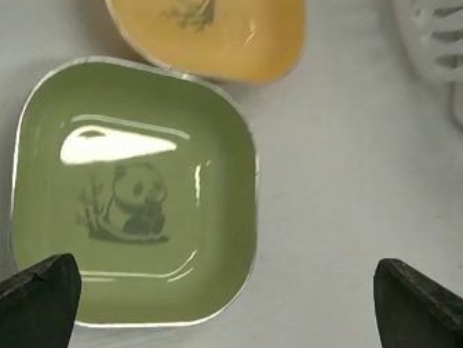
the green dish at (132, 210) left-right relation to gripper ... Left
